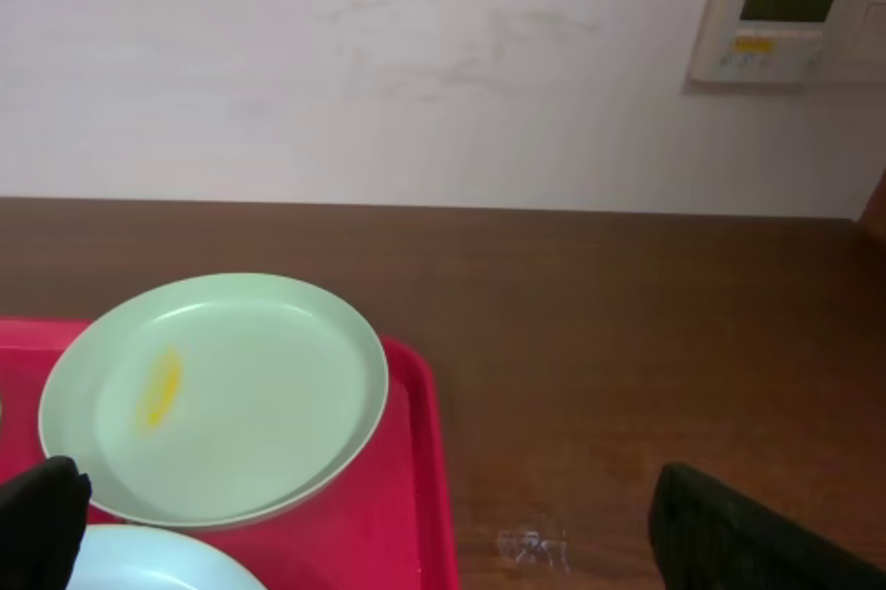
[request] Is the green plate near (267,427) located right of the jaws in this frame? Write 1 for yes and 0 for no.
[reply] 0
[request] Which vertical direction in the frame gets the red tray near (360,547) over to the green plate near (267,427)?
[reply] Up.
